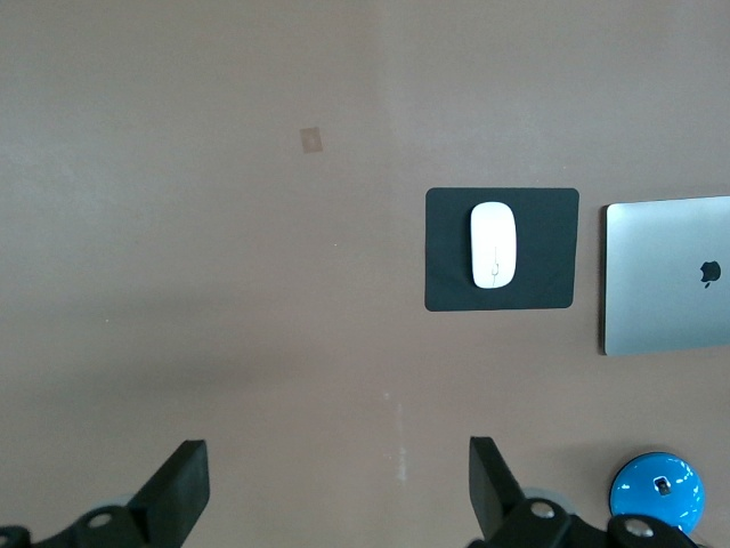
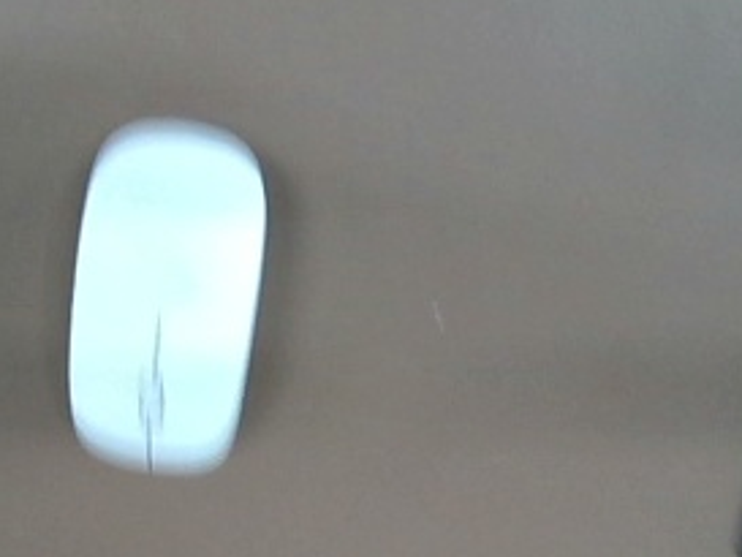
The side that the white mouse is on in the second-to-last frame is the right.
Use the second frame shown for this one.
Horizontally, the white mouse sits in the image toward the left.
